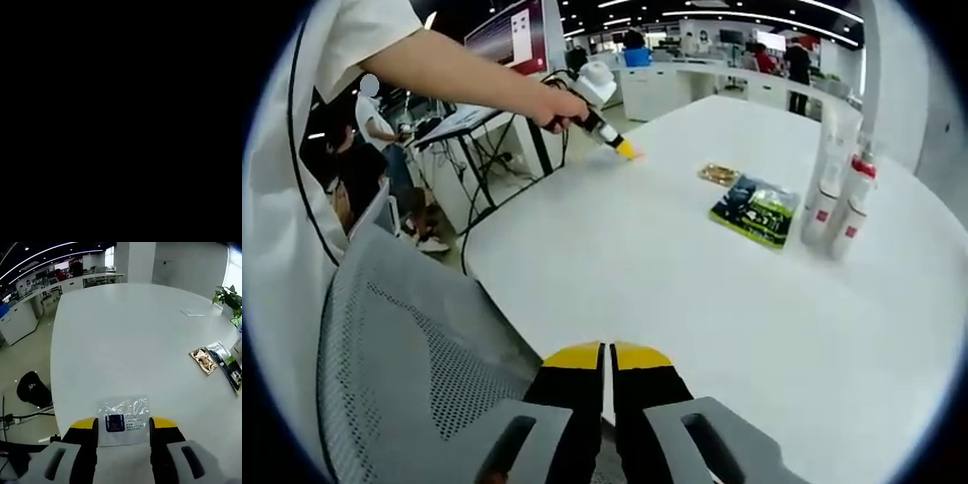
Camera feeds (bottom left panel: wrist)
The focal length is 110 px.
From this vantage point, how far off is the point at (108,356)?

~17.1 cm

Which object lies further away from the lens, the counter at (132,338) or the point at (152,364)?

The counter at (132,338)

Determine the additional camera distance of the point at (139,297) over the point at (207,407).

~26.4 cm

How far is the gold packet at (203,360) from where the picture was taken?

~17.4 cm

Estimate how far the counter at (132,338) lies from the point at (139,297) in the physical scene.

~29.2 cm

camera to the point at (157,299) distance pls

~38.4 cm

